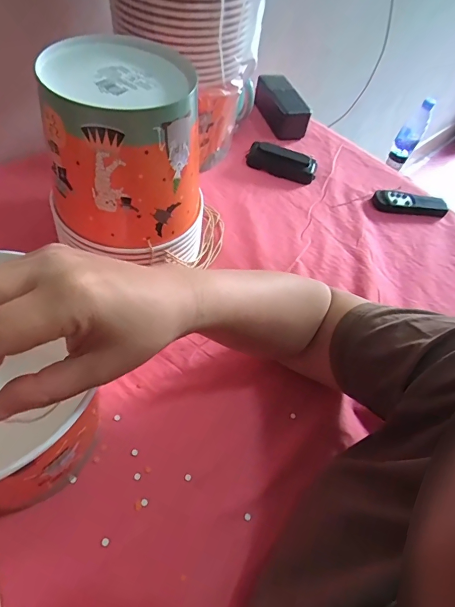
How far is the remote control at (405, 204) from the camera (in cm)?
60.1
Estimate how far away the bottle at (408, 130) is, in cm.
118.5
